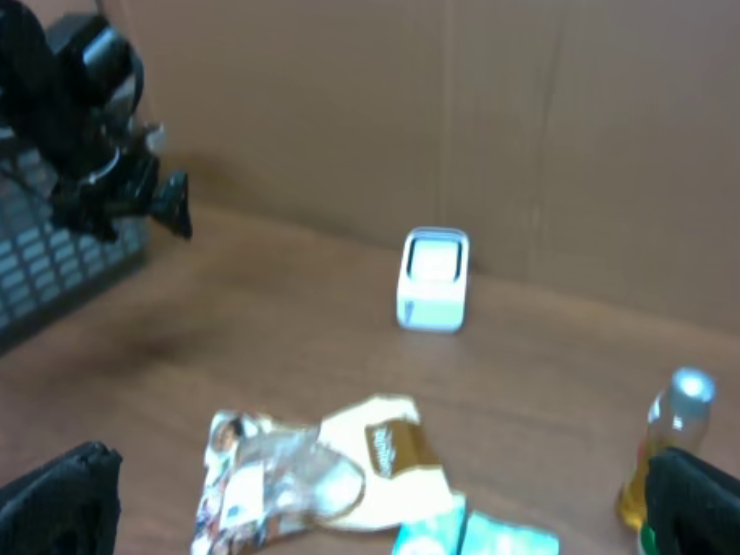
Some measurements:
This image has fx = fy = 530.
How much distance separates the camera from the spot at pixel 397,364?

~0.659 meters

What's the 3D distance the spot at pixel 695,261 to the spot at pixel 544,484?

~0.360 meters

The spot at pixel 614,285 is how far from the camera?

~0.720 meters

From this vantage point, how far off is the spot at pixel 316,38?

~0.780 meters

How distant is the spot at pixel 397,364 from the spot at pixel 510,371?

~0.140 meters

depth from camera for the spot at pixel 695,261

~0.644 meters

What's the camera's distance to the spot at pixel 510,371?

~0.636 meters

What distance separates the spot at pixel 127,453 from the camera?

~0.563 meters

